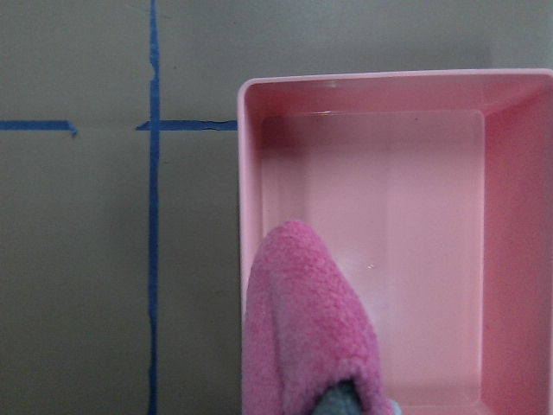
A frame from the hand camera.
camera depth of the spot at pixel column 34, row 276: 16.5 inches.
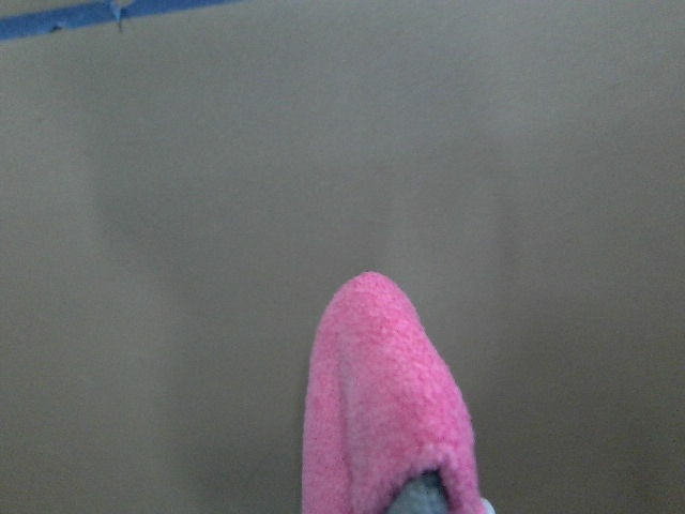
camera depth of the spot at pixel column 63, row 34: 9.0 inches.
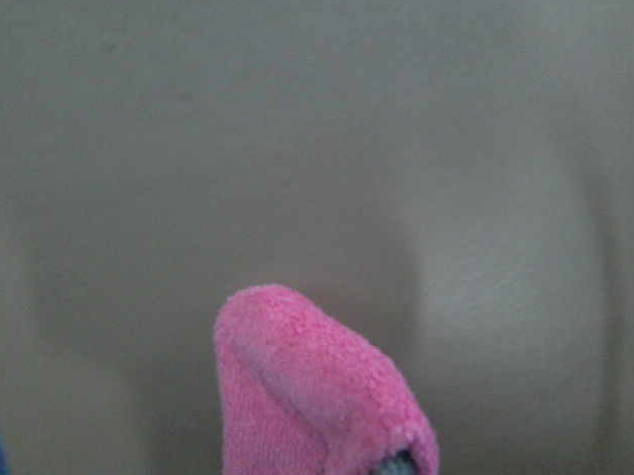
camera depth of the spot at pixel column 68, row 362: 6.6 inches.
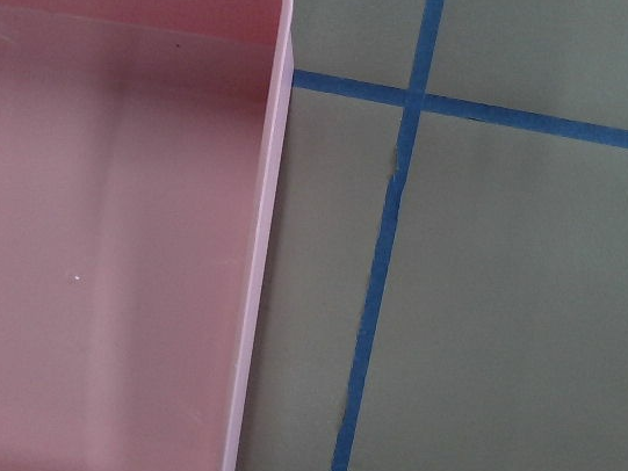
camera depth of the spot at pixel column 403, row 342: 12.9 inches.
